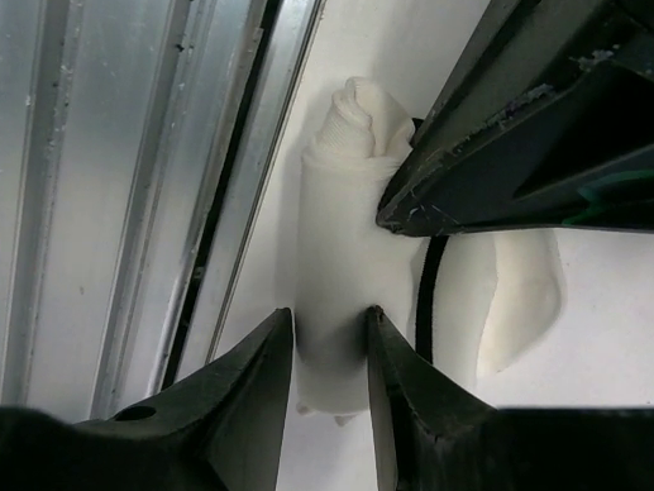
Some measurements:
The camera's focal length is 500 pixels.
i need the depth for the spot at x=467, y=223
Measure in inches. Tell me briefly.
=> The distance between the lens and the spot at x=467, y=223 is 4.8 inches.
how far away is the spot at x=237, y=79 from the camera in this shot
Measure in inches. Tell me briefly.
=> The range from the camera to the spot at x=237, y=79 is 5.3 inches.
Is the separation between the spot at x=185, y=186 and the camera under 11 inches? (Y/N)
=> Y
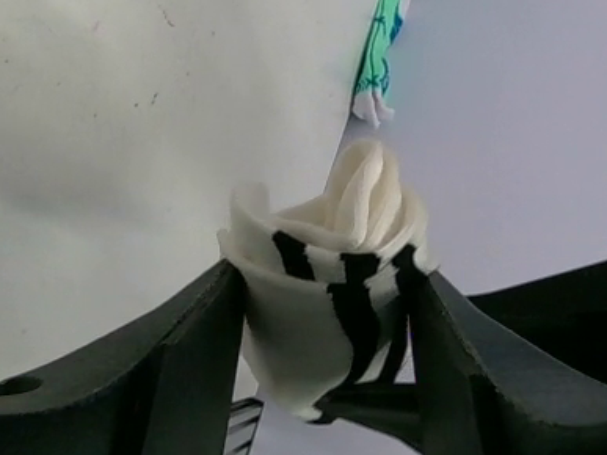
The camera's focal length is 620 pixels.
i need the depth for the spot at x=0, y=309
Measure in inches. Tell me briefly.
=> The distance between the lens and the spot at x=0, y=309 is 9.7 inches.
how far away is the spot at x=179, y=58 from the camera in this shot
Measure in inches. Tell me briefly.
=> The range from the camera to the spot at x=179, y=58 is 12.4 inches.
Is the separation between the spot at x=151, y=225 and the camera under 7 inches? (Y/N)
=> N
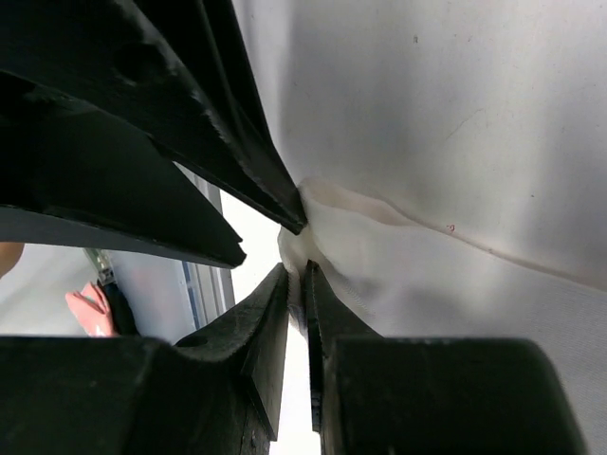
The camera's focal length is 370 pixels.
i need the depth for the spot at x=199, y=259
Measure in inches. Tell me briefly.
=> The distance between the lens and the spot at x=199, y=259 is 4.8 inches.
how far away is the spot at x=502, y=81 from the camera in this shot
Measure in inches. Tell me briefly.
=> The range from the camera to the spot at x=502, y=81 is 3.6 inches.
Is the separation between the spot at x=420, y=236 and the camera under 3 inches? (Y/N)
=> N
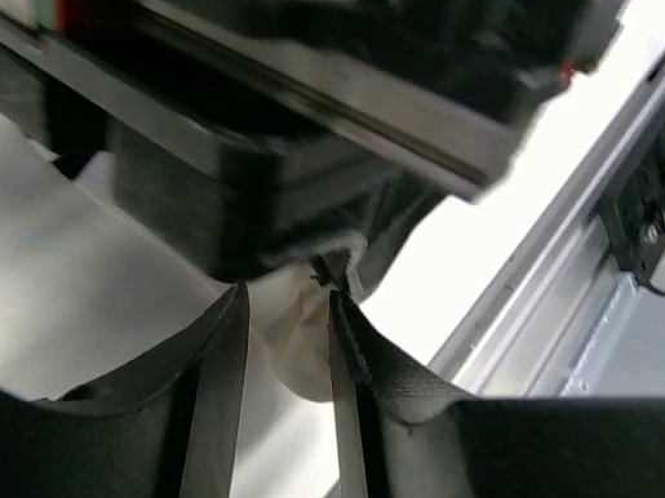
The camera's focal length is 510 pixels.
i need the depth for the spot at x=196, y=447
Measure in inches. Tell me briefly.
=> The distance between the lens and the spot at x=196, y=447 is 3.1 inches.
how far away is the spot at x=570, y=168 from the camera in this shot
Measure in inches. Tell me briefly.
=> The range from the camera to the spot at x=570, y=168 is 11.8 inches.
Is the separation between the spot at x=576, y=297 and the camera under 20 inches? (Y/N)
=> Y
